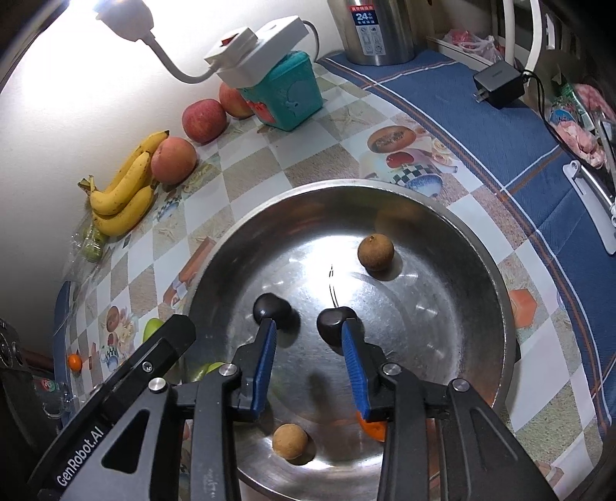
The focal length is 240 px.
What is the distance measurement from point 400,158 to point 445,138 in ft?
0.20

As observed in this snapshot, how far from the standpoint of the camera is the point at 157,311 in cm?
23.2

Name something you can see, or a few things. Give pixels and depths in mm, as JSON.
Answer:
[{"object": "longans", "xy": [375, 253], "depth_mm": 150}, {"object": "steel bowl", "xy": [452, 219], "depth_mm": 127}]

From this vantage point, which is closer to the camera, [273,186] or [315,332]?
[315,332]

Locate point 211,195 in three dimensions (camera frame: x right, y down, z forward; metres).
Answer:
(-0.115, -0.083, 0.259)

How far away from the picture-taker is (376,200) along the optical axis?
0.16 meters

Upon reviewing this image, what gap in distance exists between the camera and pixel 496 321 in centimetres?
10.2

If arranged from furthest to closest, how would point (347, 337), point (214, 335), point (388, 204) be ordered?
point (214, 335) → point (388, 204) → point (347, 337)

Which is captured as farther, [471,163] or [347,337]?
[471,163]

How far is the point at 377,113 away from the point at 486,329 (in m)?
0.24

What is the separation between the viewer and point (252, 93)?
209 millimetres

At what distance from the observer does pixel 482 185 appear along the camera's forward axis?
155 millimetres

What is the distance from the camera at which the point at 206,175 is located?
0.28 m

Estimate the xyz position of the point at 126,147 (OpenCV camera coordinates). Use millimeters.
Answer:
(-355, -231, 319)

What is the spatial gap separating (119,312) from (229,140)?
30.3 cm

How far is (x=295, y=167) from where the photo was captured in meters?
0.23

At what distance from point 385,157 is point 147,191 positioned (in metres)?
0.34

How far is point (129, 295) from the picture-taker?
26.3 centimetres
